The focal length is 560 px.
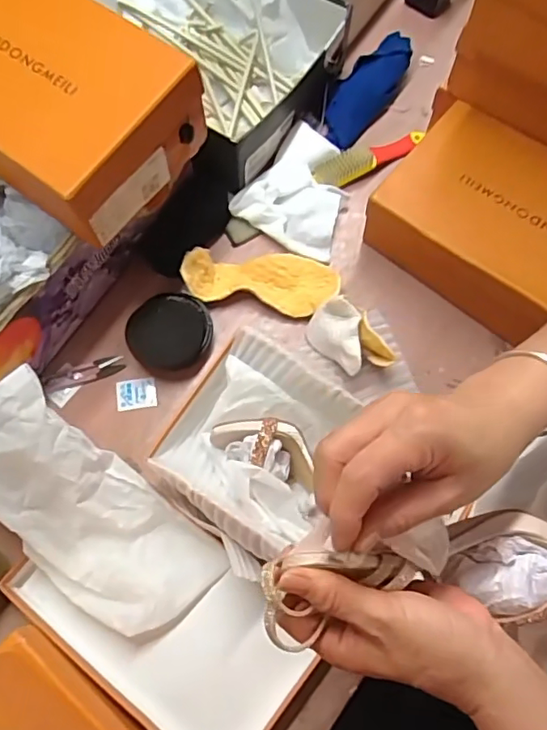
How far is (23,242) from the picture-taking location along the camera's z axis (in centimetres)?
57.0

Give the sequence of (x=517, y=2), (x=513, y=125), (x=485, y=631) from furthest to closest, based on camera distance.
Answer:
(x=513, y=125)
(x=517, y=2)
(x=485, y=631)

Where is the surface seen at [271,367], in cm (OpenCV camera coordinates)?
(-0.2, 0.3, 57.7)

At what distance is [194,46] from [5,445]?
0.568m

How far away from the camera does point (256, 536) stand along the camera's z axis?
0.509m

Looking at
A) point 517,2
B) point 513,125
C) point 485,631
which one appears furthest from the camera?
point 513,125

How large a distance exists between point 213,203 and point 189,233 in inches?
1.97

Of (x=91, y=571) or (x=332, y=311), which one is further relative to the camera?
(x=332, y=311)

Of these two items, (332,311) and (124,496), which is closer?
(124,496)

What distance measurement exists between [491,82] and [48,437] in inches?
22.70

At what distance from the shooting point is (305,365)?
566mm

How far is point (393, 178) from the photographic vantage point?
2.065 ft

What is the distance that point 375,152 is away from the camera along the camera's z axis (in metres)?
0.740

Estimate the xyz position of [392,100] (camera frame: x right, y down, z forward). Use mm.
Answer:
(159, -355, 770)

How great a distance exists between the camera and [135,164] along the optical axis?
516mm

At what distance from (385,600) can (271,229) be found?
506 mm

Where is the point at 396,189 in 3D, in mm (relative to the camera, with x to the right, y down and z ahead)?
(135, -191, 625)

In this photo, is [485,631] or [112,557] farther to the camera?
[112,557]

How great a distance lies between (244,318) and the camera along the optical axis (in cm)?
68.3

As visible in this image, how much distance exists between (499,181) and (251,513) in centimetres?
44.3

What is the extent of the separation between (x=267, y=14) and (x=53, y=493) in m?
0.649

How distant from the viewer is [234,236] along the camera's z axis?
2.342 ft

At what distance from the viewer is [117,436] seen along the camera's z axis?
63.4 cm
